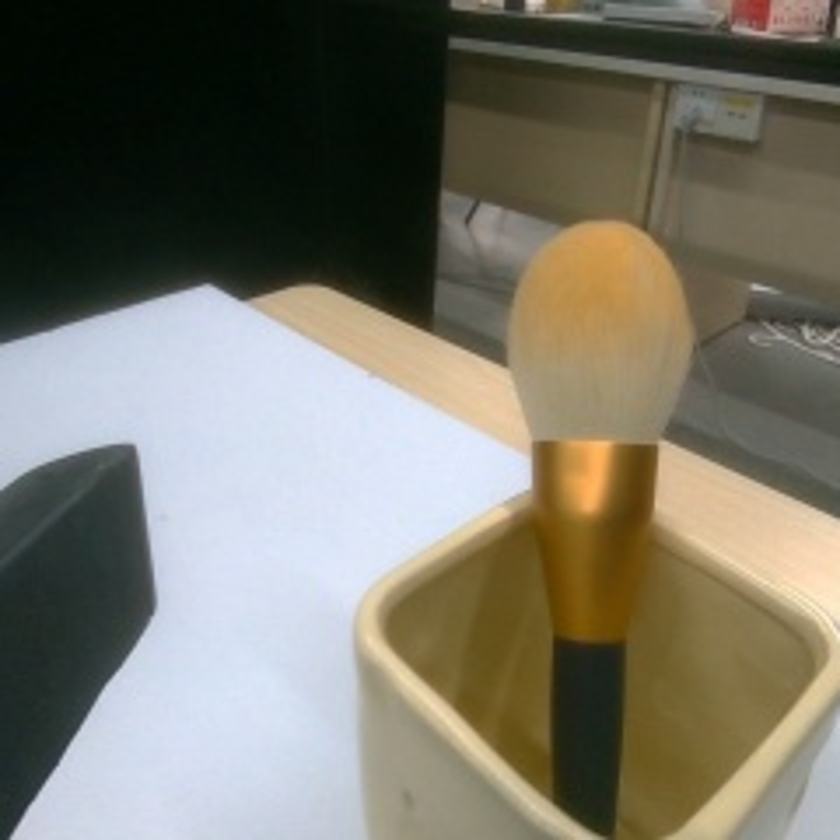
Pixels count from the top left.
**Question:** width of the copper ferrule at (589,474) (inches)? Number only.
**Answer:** 1

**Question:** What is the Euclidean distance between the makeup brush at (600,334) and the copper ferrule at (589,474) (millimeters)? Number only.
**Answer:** 31

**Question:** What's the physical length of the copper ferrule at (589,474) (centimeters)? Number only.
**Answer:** 4

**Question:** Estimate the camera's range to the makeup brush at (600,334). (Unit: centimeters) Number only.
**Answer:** 17

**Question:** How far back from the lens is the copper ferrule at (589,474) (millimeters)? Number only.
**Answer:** 170

